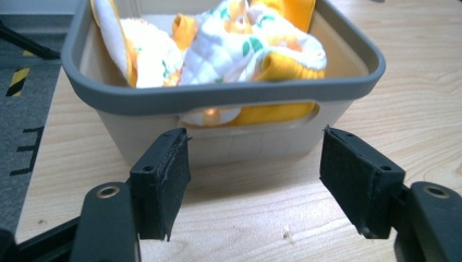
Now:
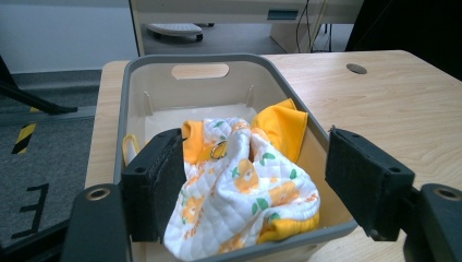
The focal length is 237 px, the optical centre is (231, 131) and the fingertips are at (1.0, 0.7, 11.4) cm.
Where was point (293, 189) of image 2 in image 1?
[295, 41]
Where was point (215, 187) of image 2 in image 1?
[199, 27]
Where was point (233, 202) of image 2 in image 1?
[220, 39]
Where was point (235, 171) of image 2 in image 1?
[224, 11]
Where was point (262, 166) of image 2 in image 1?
[259, 28]
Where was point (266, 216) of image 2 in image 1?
[260, 57]
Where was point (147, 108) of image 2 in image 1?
[134, 8]
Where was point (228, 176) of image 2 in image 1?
[215, 15]
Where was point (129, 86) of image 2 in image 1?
out of view
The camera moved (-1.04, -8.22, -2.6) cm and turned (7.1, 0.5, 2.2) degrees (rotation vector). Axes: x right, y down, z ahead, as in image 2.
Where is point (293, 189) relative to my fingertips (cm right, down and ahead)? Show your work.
Match in image 1: (295, 41)
Lens distortion: small
Without the rotation = (295, 41) rotated by (-7.1, -0.5, -2.2) degrees = (288, 71)
Disparity in y = 71 - 189 = -118 px
Pixels from centre = 71 - 131 = -60 px
Depth = (focal length * move down - pixels from centre * move ahead) / disparity = (237 * (-8.22) - (-60) * (-2.6)) / (-118) = (-1948.14 - 156) / (-118) = -2104.14 / (-118) = 17.8 cm
Right of the camera = (x - centre x) * depth / focal length = (293 - 231) * 17.8 / 237 = 4.7 cm
Down from the camera = (y - centre y) * depth / focal length = (189 - 131) * 17.8 / 237 = 4.4 cm
Offset = (right, down, depth) - fingertips = (4.7, 4.4, 17.8) - (1.0, 0.7, 11.4) = (3.7, 3.7, 6.4) cm
Between the fingers? no
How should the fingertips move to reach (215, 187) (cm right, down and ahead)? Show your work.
Match in image 1: (199, 27)
Lens distortion: small
Without the rotation = (199, 27) rotated by (-7.1, -0.5, -2.2) degrees = (195, 62)
Disparity in y = 62 - 187 = -125 px
Pixels from centre = 62 - 131 = -69 px
Depth = (focal length * move down - pixels from centre * move ahead) / disparity = (237 * (-8.22) - (-69) * (-2.6)) / (-125) = (-1948.14 - 179.4) / (-125) = -2127.54 / (-125) = 17.0 cm
Right of the camera = (x - centre x) * depth / focal length = (215 - 231) * 17.0 / 237 = -1.1 cm
Down from the camera = (y - centre y) * depth / focal length = (187 - 131) * 17.0 / 237 = 4.0 cm
Offset = (right, down, depth) - fingertips = (-1.1, 4.0, 17.0) - (1.0, 0.7, 11.4) = (-2.1, 3.3, 5.6) cm
Between the fingers? no
